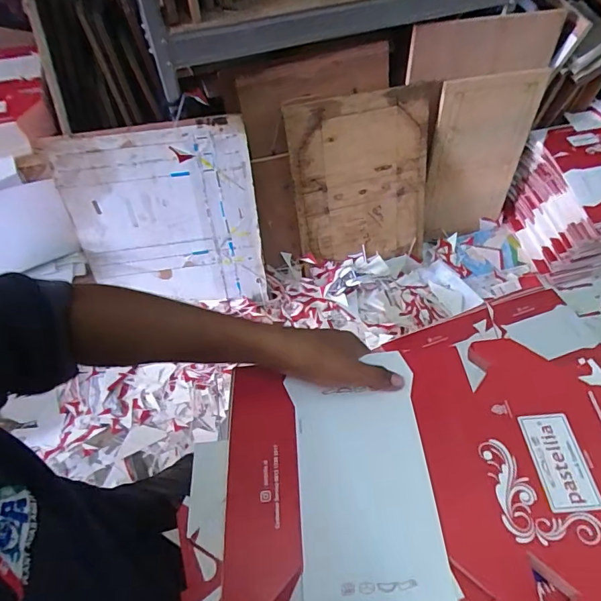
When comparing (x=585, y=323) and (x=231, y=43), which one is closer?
(x=231, y=43)

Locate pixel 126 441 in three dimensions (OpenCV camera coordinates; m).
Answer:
(-0.476, 0.384, 1.210)

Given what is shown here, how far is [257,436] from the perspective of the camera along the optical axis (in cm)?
44.3

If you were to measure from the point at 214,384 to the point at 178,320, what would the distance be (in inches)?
34.57

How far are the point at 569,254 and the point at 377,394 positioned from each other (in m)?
1.232

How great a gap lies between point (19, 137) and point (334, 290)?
102.8 cm

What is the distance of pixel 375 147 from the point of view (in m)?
1.248

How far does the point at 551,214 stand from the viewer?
4.712ft

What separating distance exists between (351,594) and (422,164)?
3.885 feet

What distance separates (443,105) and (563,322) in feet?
2.536

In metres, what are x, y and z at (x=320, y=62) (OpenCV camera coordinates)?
(0.049, -0.591, 1.097)

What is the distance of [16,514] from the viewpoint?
26.7 centimetres

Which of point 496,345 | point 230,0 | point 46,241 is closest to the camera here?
point 496,345

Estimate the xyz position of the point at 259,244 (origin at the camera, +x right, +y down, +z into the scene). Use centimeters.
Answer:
(-11.6, -16.0, 126.4)

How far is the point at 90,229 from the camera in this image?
119.6cm

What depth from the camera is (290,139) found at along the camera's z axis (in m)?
1.206

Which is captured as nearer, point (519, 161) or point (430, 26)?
point (430, 26)

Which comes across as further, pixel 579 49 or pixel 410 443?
pixel 579 49

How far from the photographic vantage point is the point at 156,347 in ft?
1.497

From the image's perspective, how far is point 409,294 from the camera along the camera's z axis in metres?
1.453

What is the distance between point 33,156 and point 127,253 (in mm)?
409

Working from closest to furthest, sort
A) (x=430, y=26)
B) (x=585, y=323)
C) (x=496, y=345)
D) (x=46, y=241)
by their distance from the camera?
(x=496, y=345), (x=430, y=26), (x=46, y=241), (x=585, y=323)

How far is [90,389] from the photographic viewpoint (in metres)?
1.292
